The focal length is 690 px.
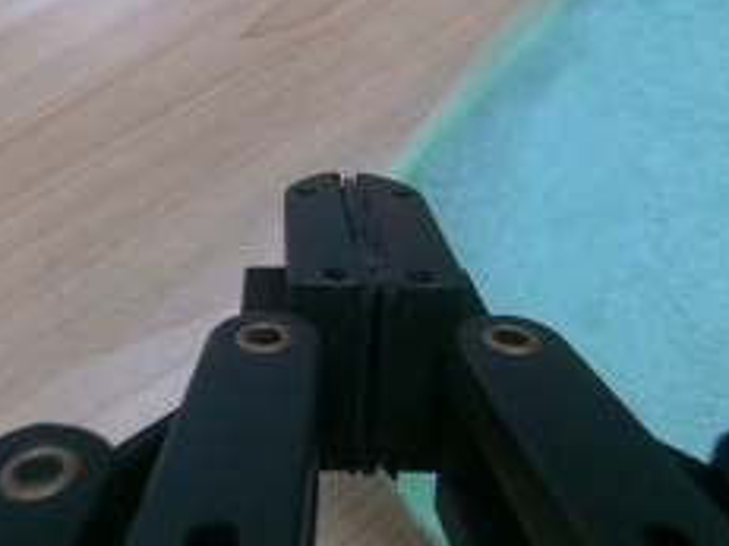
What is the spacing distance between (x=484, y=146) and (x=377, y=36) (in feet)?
0.15

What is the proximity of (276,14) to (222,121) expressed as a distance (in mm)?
41

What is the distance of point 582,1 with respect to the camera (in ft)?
0.69

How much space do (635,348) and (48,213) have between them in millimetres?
149

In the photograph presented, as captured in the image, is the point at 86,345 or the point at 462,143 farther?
the point at 462,143

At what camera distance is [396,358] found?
0.291 ft

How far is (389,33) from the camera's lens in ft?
0.65

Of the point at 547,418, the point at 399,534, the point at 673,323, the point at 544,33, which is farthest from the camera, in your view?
the point at 544,33

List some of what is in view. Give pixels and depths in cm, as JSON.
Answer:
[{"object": "cloth", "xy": [724, 181], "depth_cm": 18.8}]

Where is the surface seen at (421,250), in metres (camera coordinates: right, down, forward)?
(0.008, -0.003, 0.098)

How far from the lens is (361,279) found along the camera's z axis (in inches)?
3.56

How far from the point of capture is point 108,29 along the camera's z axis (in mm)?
193

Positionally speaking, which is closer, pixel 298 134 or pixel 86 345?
pixel 86 345

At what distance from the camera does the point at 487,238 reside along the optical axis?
6.94 inches

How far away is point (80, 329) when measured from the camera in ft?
0.52

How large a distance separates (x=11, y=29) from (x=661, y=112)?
188 mm

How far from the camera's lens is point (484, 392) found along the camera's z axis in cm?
7.1

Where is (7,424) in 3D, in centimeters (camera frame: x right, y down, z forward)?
(-8.1, 3.4, 14.9)
